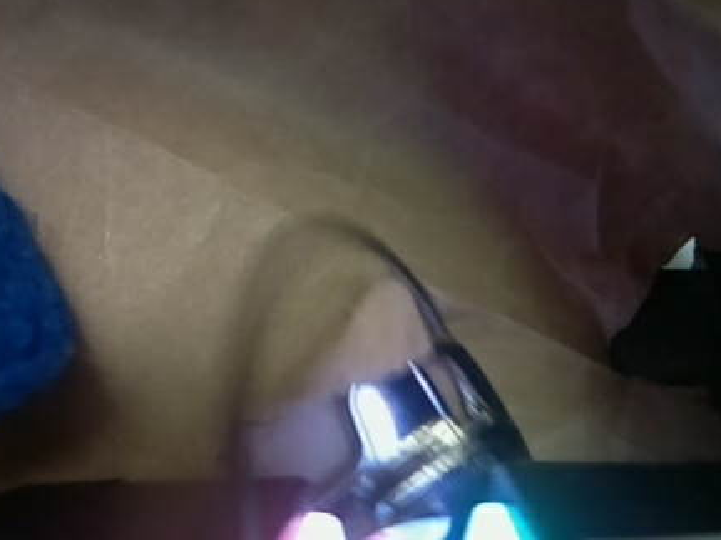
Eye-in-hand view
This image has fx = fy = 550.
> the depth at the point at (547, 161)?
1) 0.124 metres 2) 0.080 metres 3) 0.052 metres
2
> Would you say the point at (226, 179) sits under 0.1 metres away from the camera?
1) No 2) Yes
2
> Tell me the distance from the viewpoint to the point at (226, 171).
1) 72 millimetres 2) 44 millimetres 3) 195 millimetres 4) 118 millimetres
1
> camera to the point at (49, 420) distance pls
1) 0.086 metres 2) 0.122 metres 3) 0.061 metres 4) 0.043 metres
3
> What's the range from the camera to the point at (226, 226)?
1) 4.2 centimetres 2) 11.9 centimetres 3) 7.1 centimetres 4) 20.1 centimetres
3
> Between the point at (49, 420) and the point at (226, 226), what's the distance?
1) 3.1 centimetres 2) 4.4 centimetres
1
